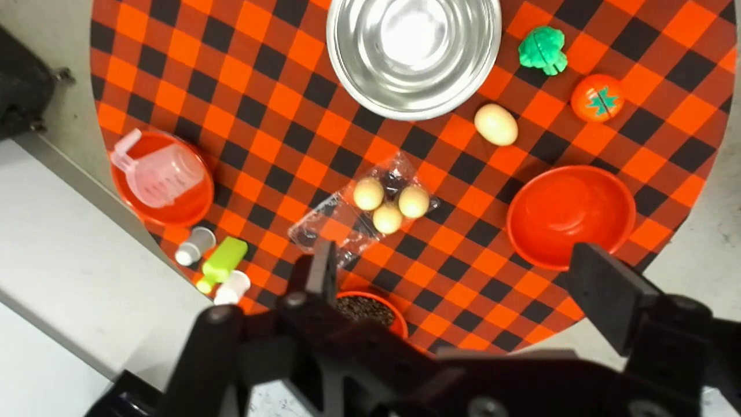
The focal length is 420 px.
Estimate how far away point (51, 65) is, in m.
1.482
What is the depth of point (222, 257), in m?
0.695
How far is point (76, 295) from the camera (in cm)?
140.6
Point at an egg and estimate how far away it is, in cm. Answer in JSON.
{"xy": [496, 125], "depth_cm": 55.1}
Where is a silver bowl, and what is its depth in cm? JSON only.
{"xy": [414, 63], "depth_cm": 55.2}
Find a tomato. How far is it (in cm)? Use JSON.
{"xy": [597, 99], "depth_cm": 52.1}
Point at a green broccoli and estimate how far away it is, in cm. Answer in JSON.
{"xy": [543, 50], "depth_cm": 49.9}
